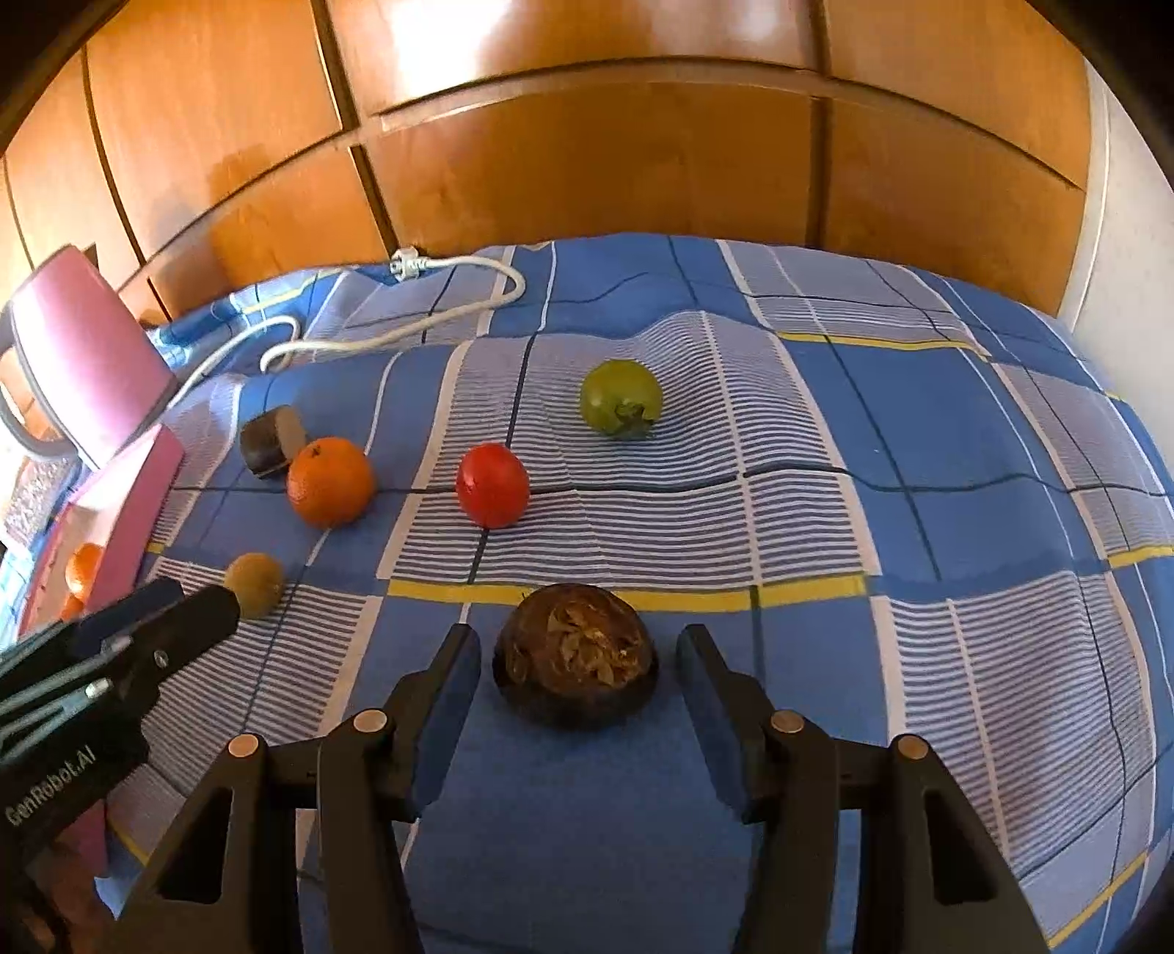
> Am I right that the dark rough fruit at (x=577, y=654) is wider than 6 cm?
no
> How wide does the green tomato at (x=621, y=398) measure, in cm? No need to be exact.
3 cm
> Which sits further from the lens, the red tomato at (x=491, y=478) or the dark rough fruit at (x=577, y=654)?
the red tomato
